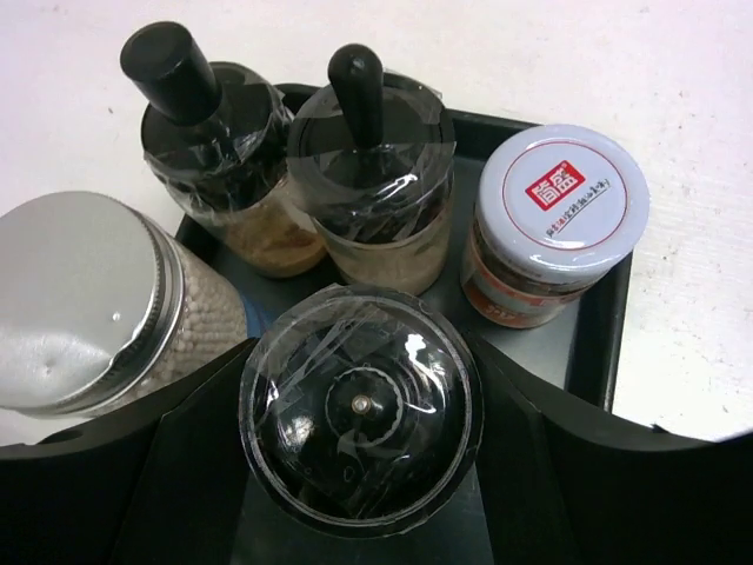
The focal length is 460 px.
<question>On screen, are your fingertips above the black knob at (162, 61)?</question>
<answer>No.</answer>
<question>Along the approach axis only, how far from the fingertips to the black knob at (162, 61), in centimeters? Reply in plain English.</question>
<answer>Looking down the gripper's axis, the fingertips are behind the black knob at (162, 61) by 6.3 cm.</answer>
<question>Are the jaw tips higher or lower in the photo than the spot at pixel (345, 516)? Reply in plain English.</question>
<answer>In the photo, the jaw tips appear higher than the spot at pixel (345, 516).</answer>
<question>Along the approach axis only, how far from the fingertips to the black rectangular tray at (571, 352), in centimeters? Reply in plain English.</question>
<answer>Looking down the gripper's axis, the fingertips are behind the black rectangular tray at (571, 352) by 4.7 cm.</answer>
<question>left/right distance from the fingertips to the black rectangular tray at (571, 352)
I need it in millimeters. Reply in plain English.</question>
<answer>Compared with the fingertips, the black rectangular tray at (571, 352) sits off to the side by 106 mm right.</answer>
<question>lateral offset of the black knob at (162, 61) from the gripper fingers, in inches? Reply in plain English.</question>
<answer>For the fingers to line up with the black knob at (162, 61), the hand should shift 2.4 in left.</answer>
